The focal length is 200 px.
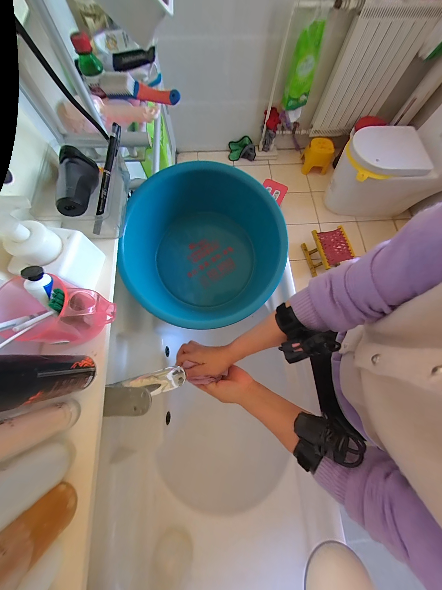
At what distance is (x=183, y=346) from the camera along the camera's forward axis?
0.482m

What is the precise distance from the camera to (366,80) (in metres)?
1.568

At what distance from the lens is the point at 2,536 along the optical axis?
0.158m

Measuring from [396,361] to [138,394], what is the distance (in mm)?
348

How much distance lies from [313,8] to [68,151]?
1.197m

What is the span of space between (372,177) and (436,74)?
0.844 meters

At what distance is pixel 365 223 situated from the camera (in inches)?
71.82

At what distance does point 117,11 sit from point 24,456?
1.621ft

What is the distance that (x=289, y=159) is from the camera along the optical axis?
1994 mm

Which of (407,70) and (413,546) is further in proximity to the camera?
(407,70)

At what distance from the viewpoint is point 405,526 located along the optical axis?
8.13 inches

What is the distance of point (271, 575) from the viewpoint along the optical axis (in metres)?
0.396

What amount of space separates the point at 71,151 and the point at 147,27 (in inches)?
7.33

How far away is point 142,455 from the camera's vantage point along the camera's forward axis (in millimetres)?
460

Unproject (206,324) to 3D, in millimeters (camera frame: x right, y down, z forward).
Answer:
(-32, 63, 419)

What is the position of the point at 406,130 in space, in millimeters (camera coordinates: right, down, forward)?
(1339, -1181, 1419)

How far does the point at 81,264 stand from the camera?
259mm

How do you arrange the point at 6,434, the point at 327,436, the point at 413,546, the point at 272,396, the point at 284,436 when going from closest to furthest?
the point at 6,434 < the point at 413,546 < the point at 327,436 < the point at 284,436 < the point at 272,396

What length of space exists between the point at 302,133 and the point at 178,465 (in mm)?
2463

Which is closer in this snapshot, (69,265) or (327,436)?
(69,265)

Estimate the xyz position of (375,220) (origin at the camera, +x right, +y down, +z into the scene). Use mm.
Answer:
(1418, -686, 1804)

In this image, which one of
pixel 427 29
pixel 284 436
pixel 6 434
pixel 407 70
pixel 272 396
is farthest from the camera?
pixel 407 70

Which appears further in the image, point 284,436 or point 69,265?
point 284,436
